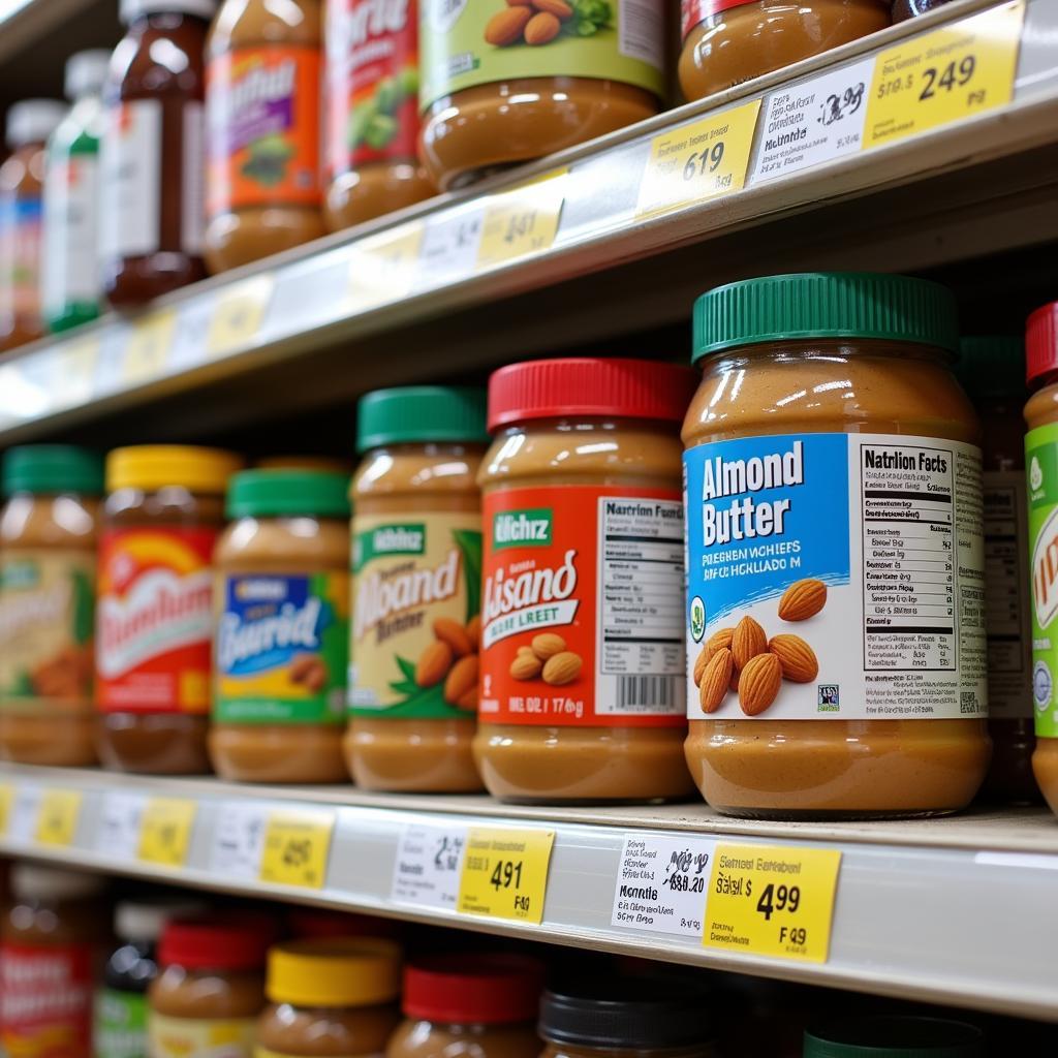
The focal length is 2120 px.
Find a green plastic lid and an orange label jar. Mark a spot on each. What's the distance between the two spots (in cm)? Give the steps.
Green plastic lid: pixel (825, 310), depth ≈ 61.9 cm
Orange label jar: pixel (582, 584), depth ≈ 67.0 cm
Offset across the image ≈ 10.7 cm
Depth offset = 67.0 − 61.9 = 5.1 cm
Distance = √(offset across the image² + depth offset²) = √(10.7² + 5.1²) = 11.9 cm
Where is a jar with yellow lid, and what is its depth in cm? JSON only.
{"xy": [159, 604], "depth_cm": 87.7}
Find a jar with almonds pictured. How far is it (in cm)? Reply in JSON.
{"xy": [832, 553], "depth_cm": 60.2}
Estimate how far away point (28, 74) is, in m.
1.162
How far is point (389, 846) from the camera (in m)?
0.697
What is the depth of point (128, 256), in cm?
89.1
